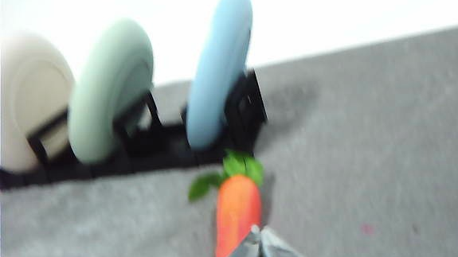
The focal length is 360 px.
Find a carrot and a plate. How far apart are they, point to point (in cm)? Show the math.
Carrot: at (240, 205), depth: about 31.7 cm
Plate: at (115, 78), depth: about 42.1 cm
Offset in the image plane: about 20.5 cm
Depth offset = 42.1 - 31.7 = 10.4 cm
Straight-line distance = sqrt(offset in the image plane^2 + depth offset^2) = sqrt(20.5^2 + 10.4^2) = 23.0 cm
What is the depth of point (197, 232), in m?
0.353
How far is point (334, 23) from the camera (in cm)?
68.5
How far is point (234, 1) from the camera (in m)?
0.352
